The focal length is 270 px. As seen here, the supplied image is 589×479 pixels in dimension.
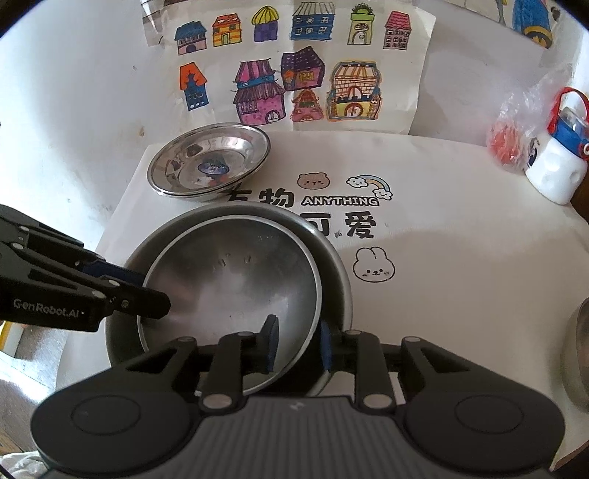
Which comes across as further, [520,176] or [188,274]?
[520,176]

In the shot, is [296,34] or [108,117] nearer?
[296,34]

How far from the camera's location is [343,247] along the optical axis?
0.874ft

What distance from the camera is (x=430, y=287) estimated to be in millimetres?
236

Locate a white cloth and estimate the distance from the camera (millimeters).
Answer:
[460, 295], 229 millimeters

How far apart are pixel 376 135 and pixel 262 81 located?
193 mm

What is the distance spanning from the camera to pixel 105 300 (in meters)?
0.103

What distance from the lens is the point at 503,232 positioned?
0.271 meters

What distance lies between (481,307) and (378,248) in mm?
123

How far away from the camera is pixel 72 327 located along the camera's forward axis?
8.6 centimetres

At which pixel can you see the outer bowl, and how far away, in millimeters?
(331, 265), 154 millimeters

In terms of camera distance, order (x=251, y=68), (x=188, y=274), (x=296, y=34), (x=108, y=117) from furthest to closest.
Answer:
1. (x=108, y=117)
2. (x=251, y=68)
3. (x=296, y=34)
4. (x=188, y=274)

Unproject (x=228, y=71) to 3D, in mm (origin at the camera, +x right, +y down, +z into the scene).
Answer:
(-102, -266, 319)

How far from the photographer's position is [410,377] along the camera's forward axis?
7.0 centimetres

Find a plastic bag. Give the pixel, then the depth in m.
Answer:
(515, 136), 0.294 m

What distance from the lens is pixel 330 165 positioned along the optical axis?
0.344 m

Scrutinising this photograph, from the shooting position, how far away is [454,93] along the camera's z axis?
32.6cm

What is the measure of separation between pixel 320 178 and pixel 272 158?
7.8cm

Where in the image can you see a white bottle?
[556, 166]

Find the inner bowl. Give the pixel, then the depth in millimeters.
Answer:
[236, 280], 177 millimeters

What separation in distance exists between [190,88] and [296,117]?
174 mm

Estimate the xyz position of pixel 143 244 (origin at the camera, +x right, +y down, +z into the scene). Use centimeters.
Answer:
(-11.1, -0.8, 17.3)
